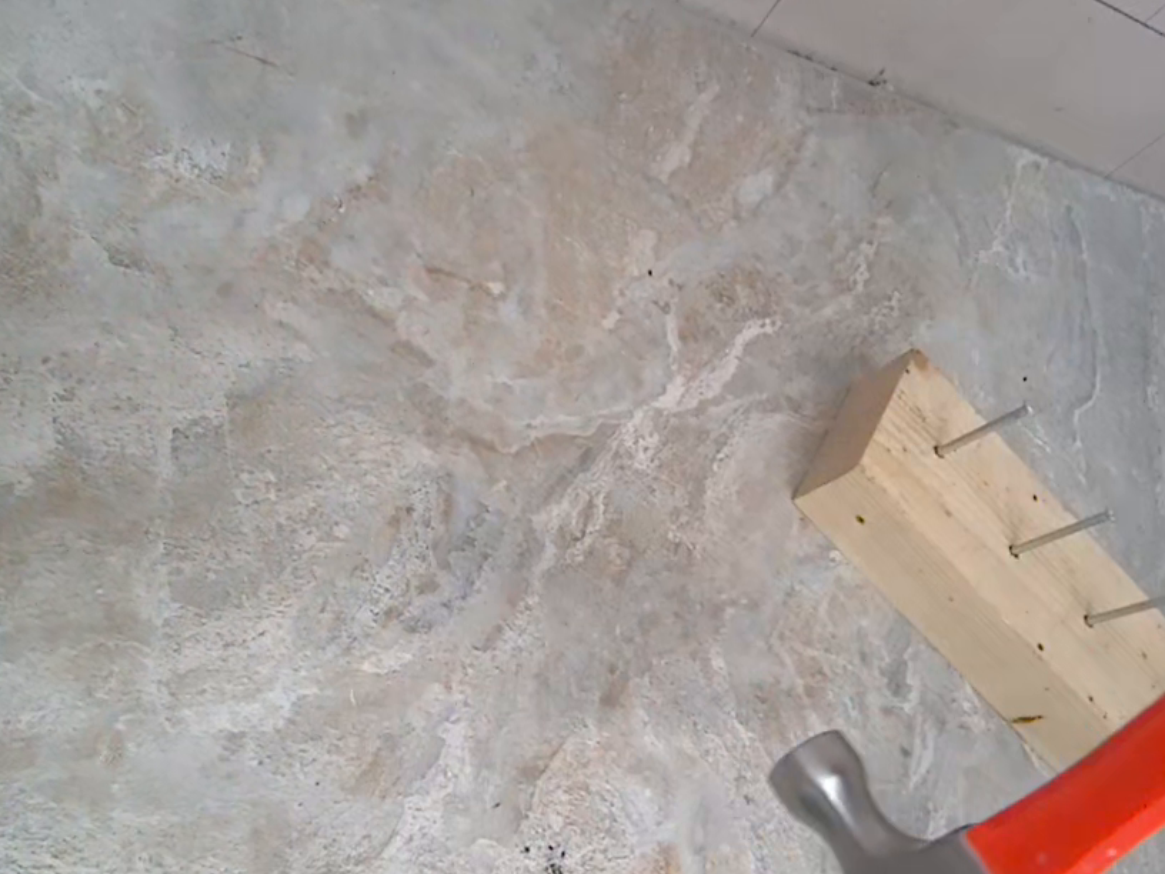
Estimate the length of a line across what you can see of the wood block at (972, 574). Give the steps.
Physical size ≈ 8.8 cm
Opposite edges: (917, 628), (1054, 497)
Apparent size = √((1054 - 917)² + (628 - 497)²) = 190 px
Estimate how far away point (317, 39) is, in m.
0.37
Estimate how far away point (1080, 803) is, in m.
0.20
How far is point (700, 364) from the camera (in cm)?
41.0
